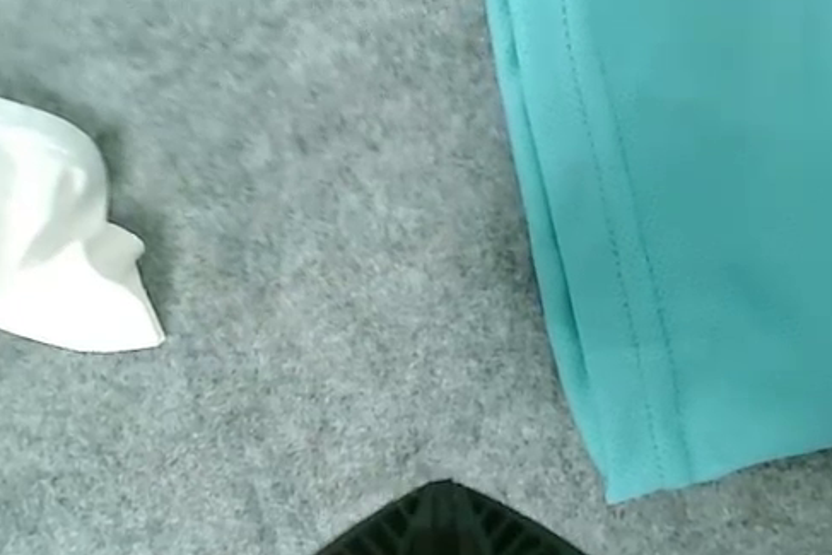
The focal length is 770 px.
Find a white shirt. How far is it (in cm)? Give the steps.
Pixel: (41, 236)
Opposite edges: (60, 118), (60, 347)
Size in pixels = 347 − 118 = 229 px
Actual size ≈ 5.4 cm
Distance from the camera = focal length × actual size / size in pixels = 770 × 5.4 / 229 = 18.2 cm
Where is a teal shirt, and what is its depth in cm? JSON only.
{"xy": [778, 217], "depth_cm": 17.0}
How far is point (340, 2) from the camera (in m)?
0.181
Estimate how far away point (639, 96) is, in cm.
17.0
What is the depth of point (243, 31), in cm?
18.5
